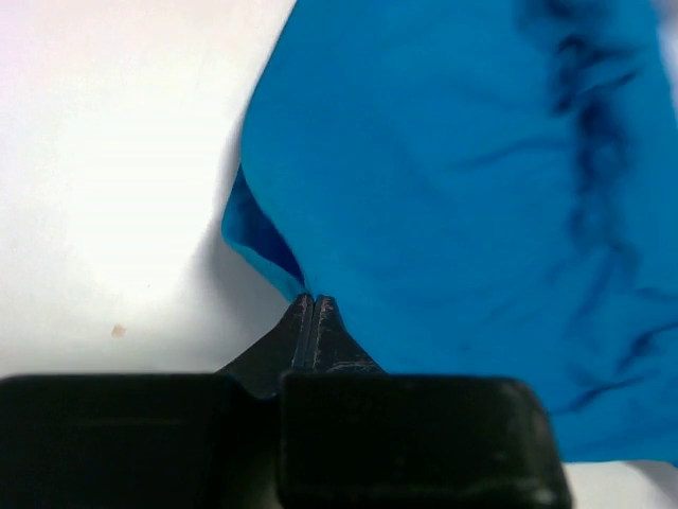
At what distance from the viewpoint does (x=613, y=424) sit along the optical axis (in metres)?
0.35

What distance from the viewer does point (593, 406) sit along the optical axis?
34.9 cm

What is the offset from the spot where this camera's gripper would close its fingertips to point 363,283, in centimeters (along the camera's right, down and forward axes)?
(2.8, 0.1, 14.2)

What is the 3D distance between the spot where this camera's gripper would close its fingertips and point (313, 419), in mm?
116

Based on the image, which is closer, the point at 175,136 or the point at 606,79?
the point at 175,136

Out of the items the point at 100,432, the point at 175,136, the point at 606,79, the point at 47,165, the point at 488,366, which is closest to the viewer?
the point at 100,432

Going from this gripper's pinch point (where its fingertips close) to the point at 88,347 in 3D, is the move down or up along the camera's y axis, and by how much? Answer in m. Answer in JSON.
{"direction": "down", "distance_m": 0.031}

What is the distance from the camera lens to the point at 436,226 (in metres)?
0.32

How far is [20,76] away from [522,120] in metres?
0.36

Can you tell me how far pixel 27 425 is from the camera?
3.2 centimetres

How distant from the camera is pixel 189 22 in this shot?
0.859 feet

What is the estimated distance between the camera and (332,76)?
0.29 metres

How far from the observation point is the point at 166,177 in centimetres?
24.7

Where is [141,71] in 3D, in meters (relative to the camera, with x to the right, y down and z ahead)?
(-0.114, -0.112, 0.247)

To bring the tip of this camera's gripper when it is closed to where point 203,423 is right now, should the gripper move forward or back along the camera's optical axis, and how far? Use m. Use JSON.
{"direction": "back", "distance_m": 0.114}

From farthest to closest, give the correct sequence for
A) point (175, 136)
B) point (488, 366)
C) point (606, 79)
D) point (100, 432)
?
point (606, 79), point (488, 366), point (175, 136), point (100, 432)

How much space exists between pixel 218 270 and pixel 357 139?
5.29 inches

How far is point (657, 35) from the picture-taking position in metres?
0.36

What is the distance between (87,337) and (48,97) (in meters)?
0.13

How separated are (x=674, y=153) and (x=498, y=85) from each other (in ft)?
0.57

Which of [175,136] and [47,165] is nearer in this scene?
[47,165]

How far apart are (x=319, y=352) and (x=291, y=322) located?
0.02m

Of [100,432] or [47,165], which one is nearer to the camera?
[100,432]

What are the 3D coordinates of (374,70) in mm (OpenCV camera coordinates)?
(32, -139, 305)

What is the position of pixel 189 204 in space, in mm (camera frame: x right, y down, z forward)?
(-86, -33, 250)

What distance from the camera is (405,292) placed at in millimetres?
304

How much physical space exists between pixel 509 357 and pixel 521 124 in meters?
0.20
